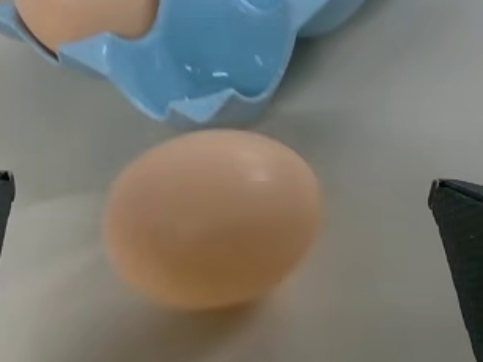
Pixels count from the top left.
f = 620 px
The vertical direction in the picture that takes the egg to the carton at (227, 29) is up.
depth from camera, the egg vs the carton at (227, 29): closer
